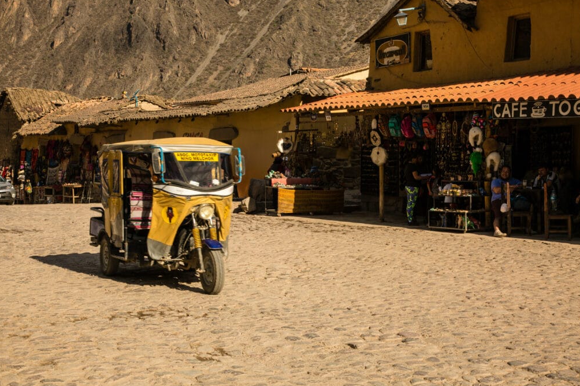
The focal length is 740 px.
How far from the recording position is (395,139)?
20168 mm

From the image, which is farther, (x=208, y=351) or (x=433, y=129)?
(x=433, y=129)

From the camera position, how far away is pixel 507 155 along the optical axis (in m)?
17.0

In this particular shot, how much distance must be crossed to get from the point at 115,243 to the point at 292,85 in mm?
13430

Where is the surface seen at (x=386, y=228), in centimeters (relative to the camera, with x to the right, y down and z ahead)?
(220, 82, 1682)

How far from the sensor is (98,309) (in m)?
8.50

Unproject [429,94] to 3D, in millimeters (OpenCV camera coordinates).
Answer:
(3246, -2285, 17162)

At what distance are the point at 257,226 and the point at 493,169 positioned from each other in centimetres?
559

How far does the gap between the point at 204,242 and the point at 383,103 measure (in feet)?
28.7

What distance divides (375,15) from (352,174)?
46383 millimetres

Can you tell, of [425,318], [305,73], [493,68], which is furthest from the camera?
[305,73]

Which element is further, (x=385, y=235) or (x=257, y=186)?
(x=257, y=186)

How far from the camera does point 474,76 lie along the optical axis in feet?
61.5

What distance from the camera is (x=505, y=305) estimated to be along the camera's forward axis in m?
8.63

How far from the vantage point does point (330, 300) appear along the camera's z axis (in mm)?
9020

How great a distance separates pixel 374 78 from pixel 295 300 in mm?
13936

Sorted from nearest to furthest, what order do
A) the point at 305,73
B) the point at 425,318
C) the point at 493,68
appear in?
the point at 425,318, the point at 493,68, the point at 305,73

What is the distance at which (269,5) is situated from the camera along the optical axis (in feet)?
258

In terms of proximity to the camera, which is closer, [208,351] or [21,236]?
[208,351]

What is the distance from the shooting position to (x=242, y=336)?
23.8ft

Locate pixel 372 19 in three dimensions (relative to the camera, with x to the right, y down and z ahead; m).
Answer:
(7.37, -15.46, 65.58)

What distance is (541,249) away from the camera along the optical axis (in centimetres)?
1320

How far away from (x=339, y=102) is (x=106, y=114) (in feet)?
54.8
